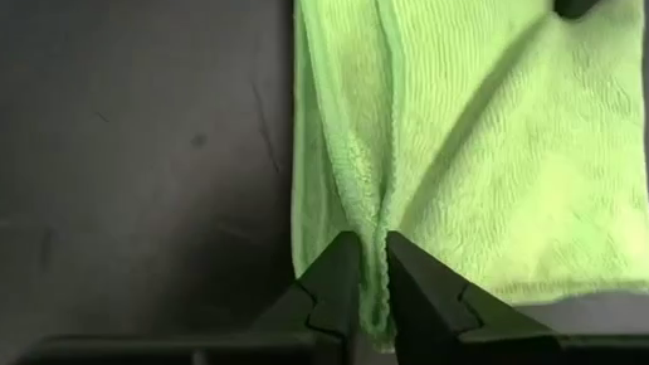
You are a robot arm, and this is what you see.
> Find the distance between pixel column 572, row 97 and the camera.
[A] 13.4 inches
[B] 7.8 inches
[C] 4.5 inches
B
> What's the z-distance of pixel column 136, row 326 from the camera?
[A] 3.9 inches
[B] 7.8 inches
[C] 5.5 inches
C
> Depth to pixel column 340, row 291, please.
[A] 0.9 inches
[B] 1.6 inches
[C] 2.8 inches
[D] 5.1 inches
C
> Quick sanity check: pixel column 406, row 81 more than 3 inches out from the camera?
[A] No
[B] Yes
B
> For the log: distance between pixel column 136, row 326 and pixel column 220, row 49?
[A] 6.9 inches
[B] 11.3 inches
[C] 2.5 inches
[D] 4.2 inches
D
> Determine whether pixel column 220, row 49 is positioned at a distance of less than 10 inches from the camera.
[A] Yes
[B] No
A
> pixel column 571, row 131 further than 20 inches from cam
[A] Yes
[B] No
B
